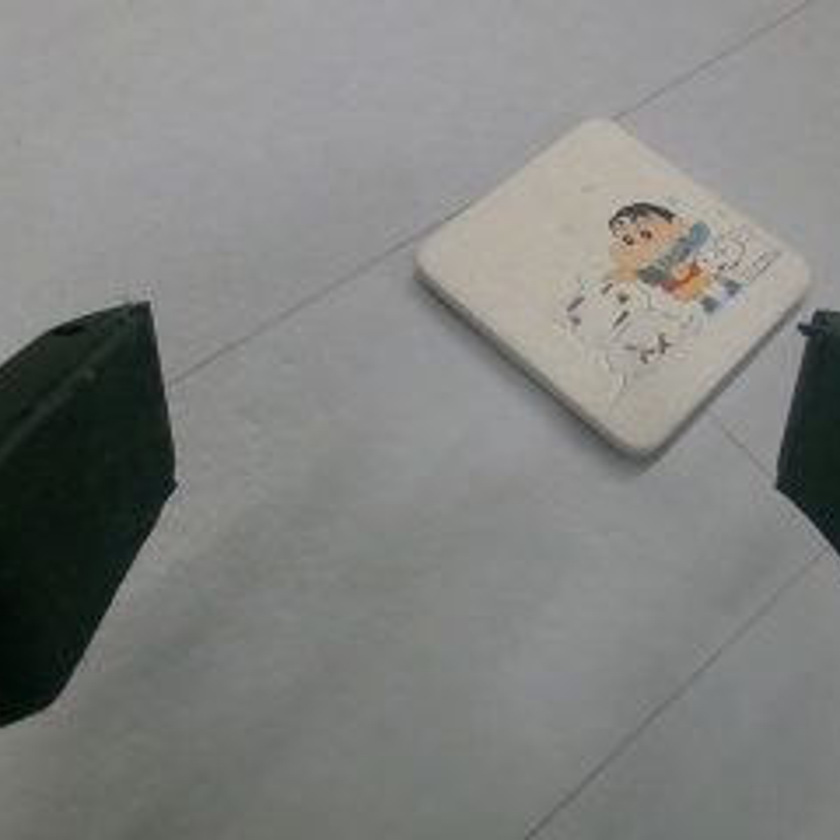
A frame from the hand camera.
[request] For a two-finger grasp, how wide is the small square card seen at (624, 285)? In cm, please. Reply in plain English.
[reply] The true width of the small square card seen at (624, 285) is 5.6cm.
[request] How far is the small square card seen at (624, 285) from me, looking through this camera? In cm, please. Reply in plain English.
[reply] The camera is separated from the small square card seen at (624, 285) by 14.2cm.
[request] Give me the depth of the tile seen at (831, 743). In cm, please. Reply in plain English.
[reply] The z-distance from the camera to the tile seen at (831, 743) is 11.4cm.
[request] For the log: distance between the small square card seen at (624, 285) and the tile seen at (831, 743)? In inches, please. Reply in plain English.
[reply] The distance separating the small square card seen at (624, 285) and the tile seen at (831, 743) is roughly 3.3in.
